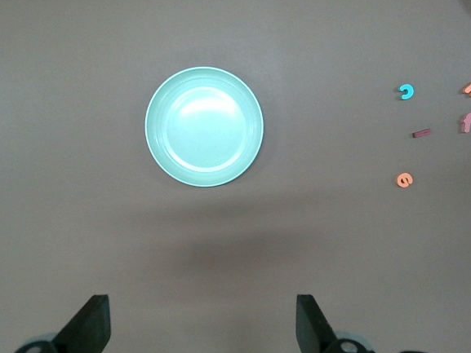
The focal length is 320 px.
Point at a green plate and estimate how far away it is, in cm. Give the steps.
Position in the image: (204, 126)
Edges: (144, 127), (264, 127)
Size in pixels = 264 - 144 = 120 px
Actual size: about 19.8 cm
Distance from the camera = focal length * actual size / size in pixels = 320 * 19.8 / 120 = 52.8 cm
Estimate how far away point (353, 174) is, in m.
0.56
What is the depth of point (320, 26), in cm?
51.8
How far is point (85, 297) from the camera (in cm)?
59.9
